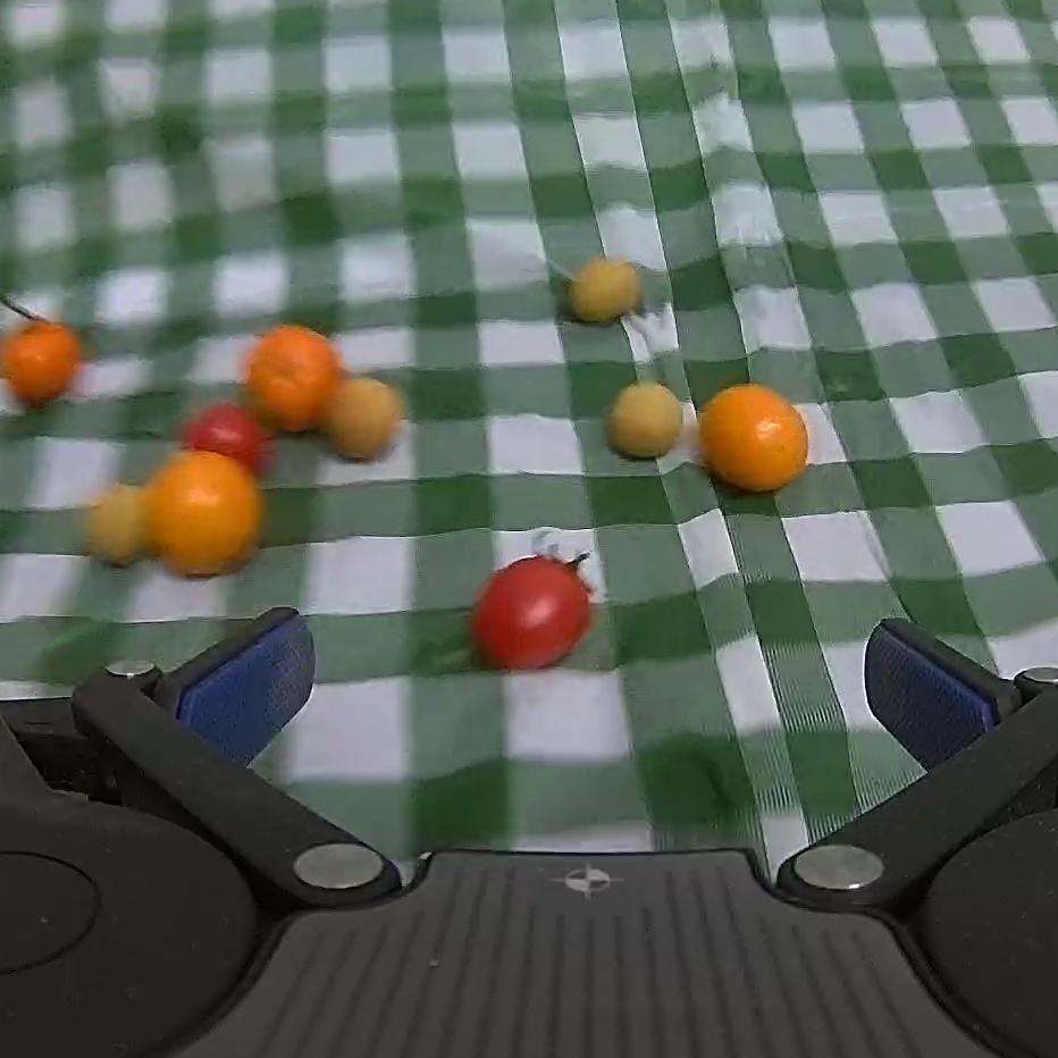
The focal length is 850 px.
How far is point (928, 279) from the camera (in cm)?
35.6
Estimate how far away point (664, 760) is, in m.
0.21
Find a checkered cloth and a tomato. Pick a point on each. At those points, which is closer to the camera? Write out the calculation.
Checkered cloth: pixel (1006, 98), depth ≈ 39.6 cm
Tomato: pixel (532, 611), depth ≈ 22.7 cm
Depths: 22.7 < 39.6
Closer: tomato
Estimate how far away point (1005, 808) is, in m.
0.06
